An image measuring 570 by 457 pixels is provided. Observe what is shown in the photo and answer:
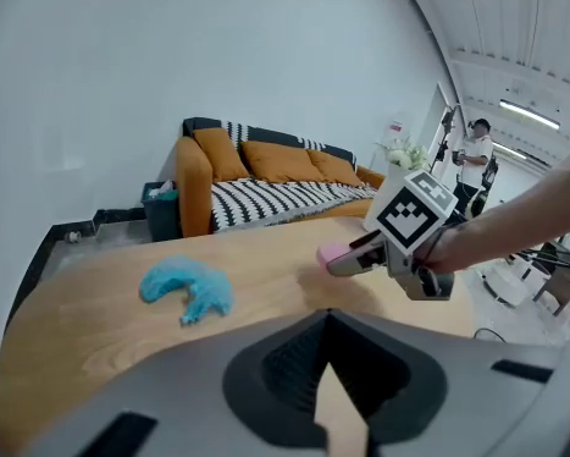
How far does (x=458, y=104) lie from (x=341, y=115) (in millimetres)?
3879

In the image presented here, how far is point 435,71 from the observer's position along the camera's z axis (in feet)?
5.498

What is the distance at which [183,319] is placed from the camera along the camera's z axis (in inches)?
8.55

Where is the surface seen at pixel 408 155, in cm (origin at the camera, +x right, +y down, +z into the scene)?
(34.1, -20.9, 42.0)

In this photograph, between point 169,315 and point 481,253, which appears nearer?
point 481,253

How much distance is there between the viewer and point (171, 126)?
0.923 m

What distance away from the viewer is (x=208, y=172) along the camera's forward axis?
586 mm

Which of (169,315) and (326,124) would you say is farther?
(326,124)

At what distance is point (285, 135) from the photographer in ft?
4.200

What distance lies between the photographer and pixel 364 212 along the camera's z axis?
4.000 feet

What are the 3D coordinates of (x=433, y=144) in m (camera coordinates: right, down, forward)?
(2.990, -1.756, 2.777)

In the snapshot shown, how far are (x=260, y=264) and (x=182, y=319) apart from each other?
0.533 feet

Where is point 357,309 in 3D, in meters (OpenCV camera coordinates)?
(0.119, 0.142, 0.284)

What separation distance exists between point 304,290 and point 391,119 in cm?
235.6

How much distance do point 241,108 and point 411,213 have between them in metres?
1.244

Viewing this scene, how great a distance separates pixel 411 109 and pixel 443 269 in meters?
2.886

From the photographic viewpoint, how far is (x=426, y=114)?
2.140 meters

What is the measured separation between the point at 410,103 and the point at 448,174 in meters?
3.933

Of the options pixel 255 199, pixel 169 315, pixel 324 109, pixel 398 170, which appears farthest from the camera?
pixel 324 109

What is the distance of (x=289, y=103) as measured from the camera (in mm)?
1188

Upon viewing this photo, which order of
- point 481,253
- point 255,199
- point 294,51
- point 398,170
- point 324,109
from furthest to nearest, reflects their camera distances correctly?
point 324,109 > point 294,51 > point 255,199 > point 398,170 > point 481,253

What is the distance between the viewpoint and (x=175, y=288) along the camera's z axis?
0.857 feet

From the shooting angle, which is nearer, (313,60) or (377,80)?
(313,60)
